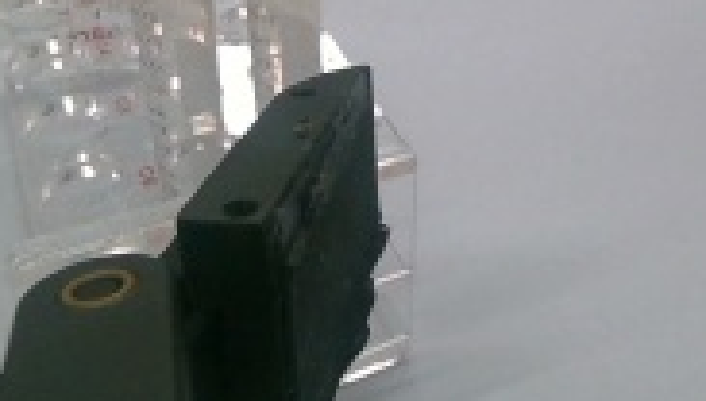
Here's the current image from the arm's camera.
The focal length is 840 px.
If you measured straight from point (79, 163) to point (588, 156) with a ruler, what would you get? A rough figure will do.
17 cm

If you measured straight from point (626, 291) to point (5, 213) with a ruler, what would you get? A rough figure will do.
19 cm

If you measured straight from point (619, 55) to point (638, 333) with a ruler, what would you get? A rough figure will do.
14 cm

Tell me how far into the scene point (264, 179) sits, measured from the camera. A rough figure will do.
8 cm

